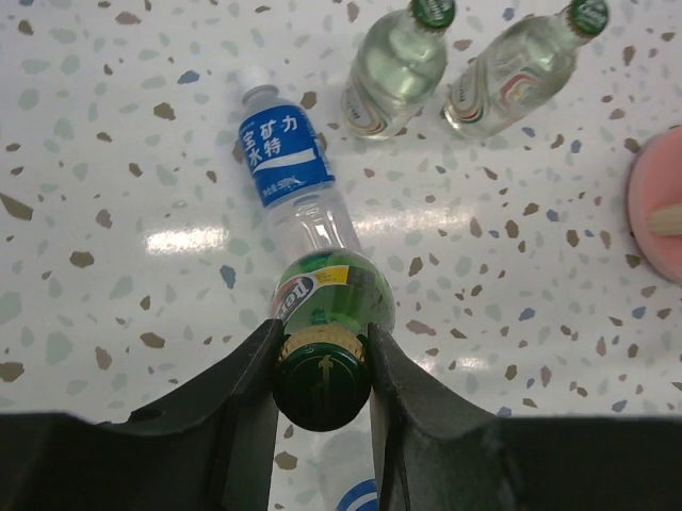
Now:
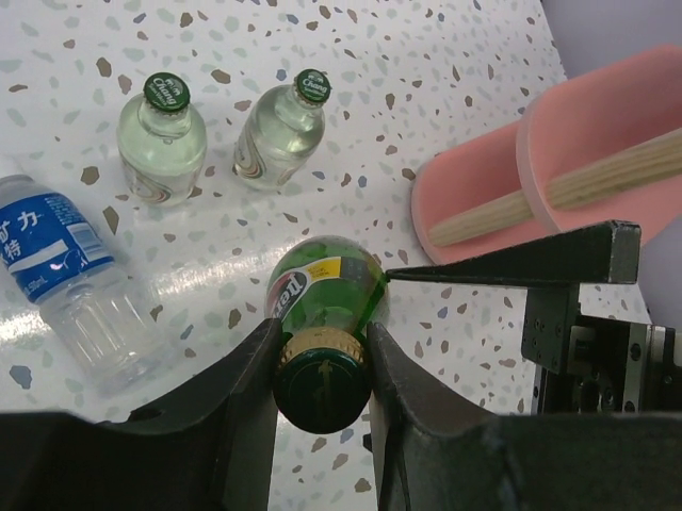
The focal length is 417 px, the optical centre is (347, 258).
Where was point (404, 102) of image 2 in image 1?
[645, 59]
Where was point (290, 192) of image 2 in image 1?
[495, 145]
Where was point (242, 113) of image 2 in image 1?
[461, 53]
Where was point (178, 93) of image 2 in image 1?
[446, 8]
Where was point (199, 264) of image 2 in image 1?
[392, 205]
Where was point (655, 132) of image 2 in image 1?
out of view
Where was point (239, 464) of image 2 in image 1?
on the gripper
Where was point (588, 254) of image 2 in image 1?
moved
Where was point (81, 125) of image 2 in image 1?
[308, 49]
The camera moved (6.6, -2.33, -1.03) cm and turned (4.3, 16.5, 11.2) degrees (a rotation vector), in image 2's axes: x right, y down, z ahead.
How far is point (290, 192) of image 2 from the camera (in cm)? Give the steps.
In image 1: (495, 145)
Lens distortion: small
With the camera's turn undone = (495, 145) rotated by (-4.3, -16.5, -11.2) degrees = (349, 169)
Disparity in x = 349 − 290 = 59 px
Pixels from centre = 349 − 347 = 2 px
Depth = (focal length × move right − pixels from centre × move ahead) / disparity = (417 × 6.6 − 2 × (-1.03)) / 59 = (2752.2 − (-2.06)) / 59 = 2754.26 / 59 = 46.7 cm
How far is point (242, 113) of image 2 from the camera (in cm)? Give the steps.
In image 1: (461, 53)
Lens distortion: small
With the camera's turn undone = (461, 53) rotated by (-4.3, -16.5, -11.2) degrees = (301, 89)
Disparity in x = 301 − 242 = 59 px
Pixels from centre = 301 − 347 = -46 px
Depth = (focal length × move right − pixels from centre × move ahead) / disparity = (417 × 6.6 − (-46) × (-1.03)) / 59 = (2752.2 − 47.38) / 59 = 2704.82 / 59 = 45.8 cm
